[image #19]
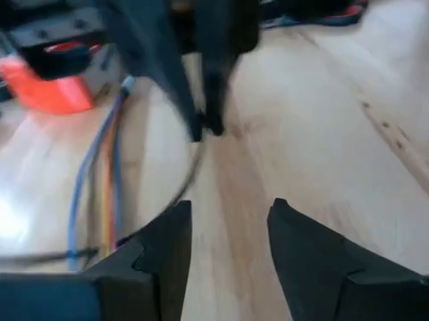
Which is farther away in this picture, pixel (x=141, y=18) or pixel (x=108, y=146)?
pixel (x=108, y=146)

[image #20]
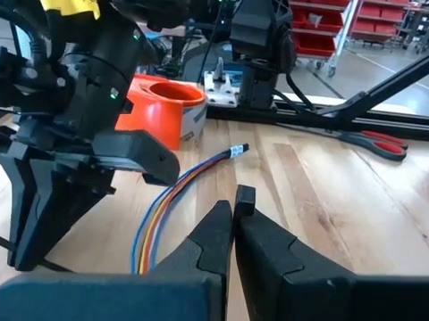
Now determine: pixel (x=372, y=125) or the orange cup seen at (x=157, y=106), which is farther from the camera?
pixel (x=372, y=125)

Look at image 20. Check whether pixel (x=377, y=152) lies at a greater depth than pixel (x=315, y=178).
yes

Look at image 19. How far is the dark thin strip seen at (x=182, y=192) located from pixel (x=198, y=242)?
approx. 4.3 centimeters

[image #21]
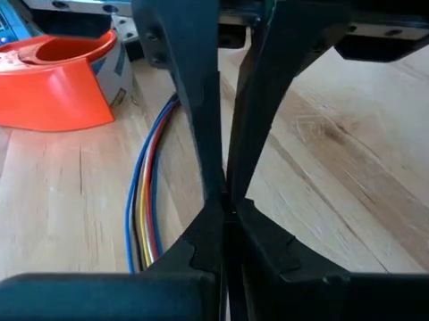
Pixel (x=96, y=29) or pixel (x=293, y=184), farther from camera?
pixel (x=293, y=184)

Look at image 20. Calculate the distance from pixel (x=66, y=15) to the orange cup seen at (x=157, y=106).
approx. 16.3 centimeters

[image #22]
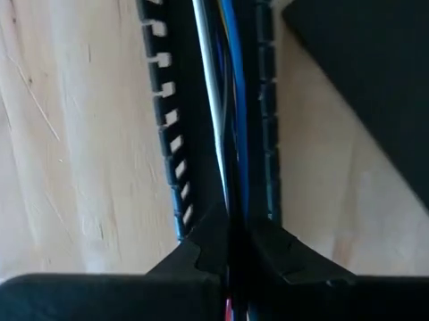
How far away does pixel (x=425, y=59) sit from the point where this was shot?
approx. 14.3 centimeters

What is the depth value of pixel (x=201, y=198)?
approx. 17.7 centimeters

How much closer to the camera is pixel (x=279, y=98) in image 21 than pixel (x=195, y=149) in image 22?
5.9 centimeters

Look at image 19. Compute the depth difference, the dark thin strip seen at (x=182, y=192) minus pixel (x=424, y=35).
approx. -8.1 centimeters

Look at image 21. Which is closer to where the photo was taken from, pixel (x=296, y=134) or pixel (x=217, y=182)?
pixel (x=217, y=182)

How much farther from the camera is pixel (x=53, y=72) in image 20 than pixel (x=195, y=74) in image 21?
7.3 centimeters

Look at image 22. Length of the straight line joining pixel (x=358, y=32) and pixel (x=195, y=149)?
approx. 10.1 centimeters

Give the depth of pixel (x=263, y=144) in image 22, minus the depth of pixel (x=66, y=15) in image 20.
-3.0 centimeters

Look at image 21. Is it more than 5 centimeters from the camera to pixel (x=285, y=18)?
yes

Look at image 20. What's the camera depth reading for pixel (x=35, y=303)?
approx. 3.4 centimeters

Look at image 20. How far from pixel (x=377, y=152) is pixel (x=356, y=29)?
approx. 489.3 centimeters

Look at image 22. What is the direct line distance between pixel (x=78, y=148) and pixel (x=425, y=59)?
approx. 19.9 centimeters

